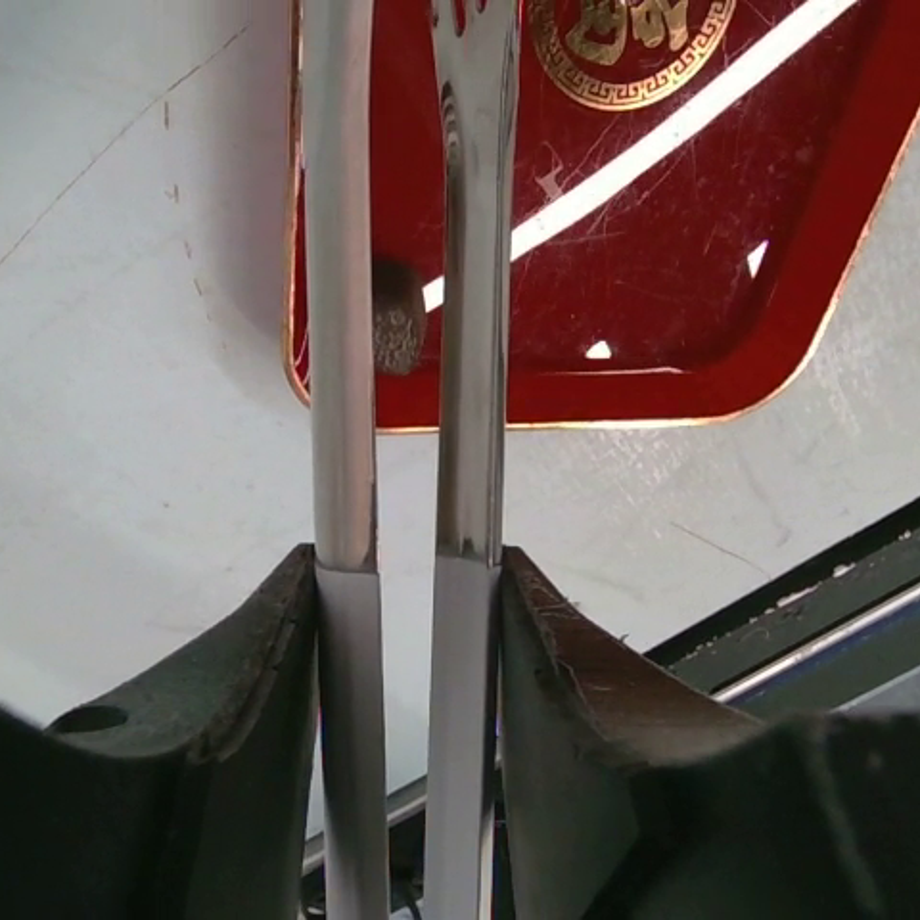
Q1. Looking through the wrist camera, on which side of the gripper would you find the gold emblem at (623, 48): right or left?
Options: right | left
A1. right

Q2. Which side of the image has the gold emblem at (623, 48) in it, right or left?
Options: right | left
A2. right

